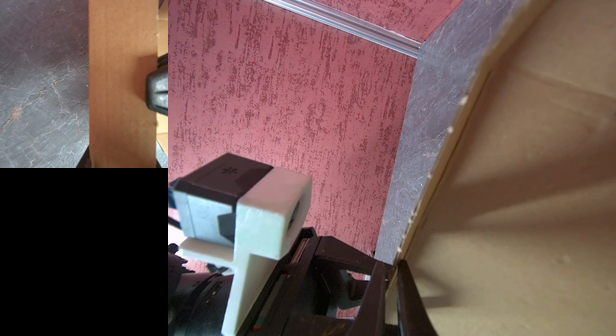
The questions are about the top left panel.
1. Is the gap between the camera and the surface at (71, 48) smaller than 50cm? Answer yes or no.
yes
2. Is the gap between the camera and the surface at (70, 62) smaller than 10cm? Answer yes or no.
no
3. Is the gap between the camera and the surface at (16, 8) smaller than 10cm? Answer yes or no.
no
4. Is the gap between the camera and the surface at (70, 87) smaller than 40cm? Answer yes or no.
yes
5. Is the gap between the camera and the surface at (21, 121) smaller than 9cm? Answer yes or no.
no
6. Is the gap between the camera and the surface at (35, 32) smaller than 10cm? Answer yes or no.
no
